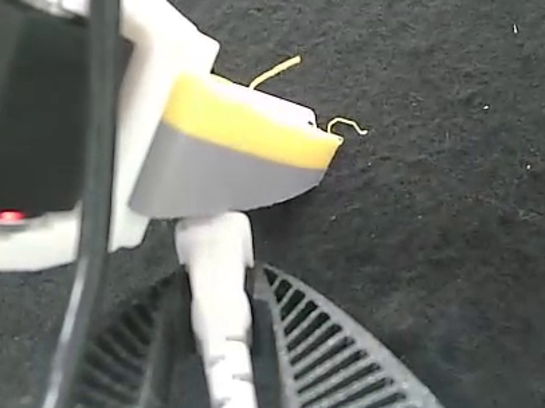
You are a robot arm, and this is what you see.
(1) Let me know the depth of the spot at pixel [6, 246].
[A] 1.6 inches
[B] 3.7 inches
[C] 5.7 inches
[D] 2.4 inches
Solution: B
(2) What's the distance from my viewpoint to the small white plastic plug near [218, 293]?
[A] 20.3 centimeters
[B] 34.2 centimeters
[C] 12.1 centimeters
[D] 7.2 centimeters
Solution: C
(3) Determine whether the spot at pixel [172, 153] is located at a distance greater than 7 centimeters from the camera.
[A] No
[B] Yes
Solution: B
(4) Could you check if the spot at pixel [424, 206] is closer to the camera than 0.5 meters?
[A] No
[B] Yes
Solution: B
